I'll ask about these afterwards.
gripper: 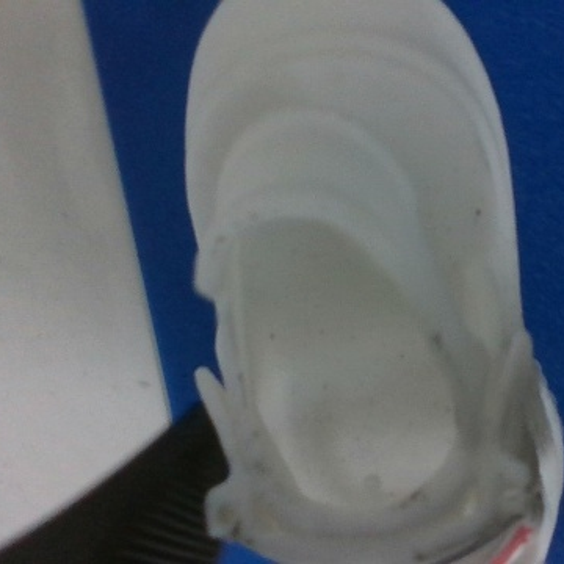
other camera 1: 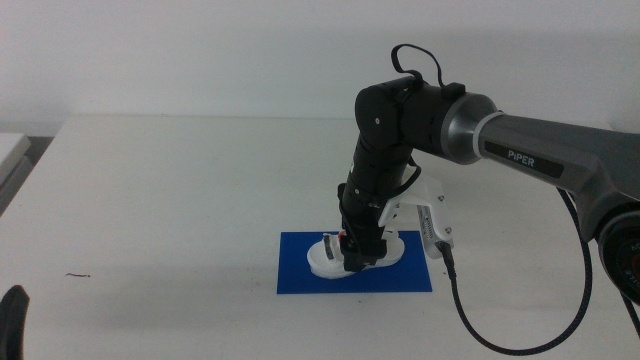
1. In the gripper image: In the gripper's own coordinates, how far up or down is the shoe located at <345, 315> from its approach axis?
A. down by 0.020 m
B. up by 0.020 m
B
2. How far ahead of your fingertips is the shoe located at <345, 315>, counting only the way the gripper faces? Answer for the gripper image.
0.018 m
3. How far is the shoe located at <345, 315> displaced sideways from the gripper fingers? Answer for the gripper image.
Left by 0.009 m
